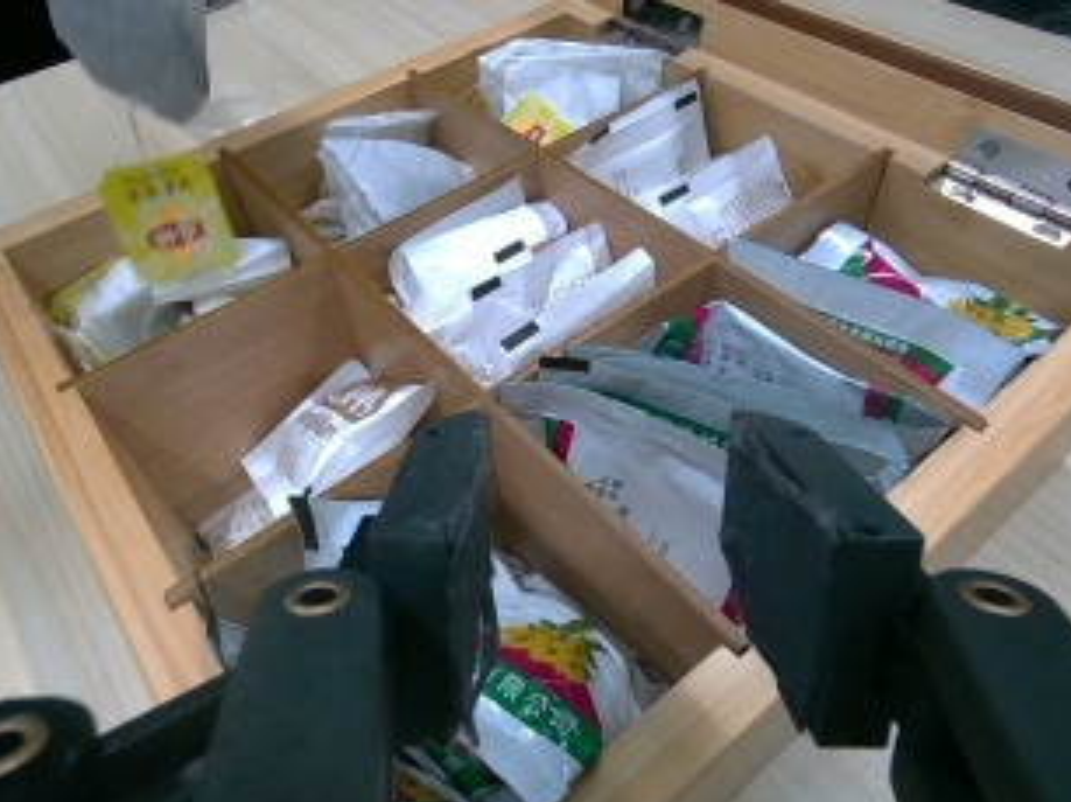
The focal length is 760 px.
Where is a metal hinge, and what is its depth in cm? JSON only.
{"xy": [1020, 183], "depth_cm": 19.9}
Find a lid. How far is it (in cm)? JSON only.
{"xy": [946, 71], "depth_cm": 20.7}
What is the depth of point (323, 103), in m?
0.250
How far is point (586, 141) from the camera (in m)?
0.228
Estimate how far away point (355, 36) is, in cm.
45.5
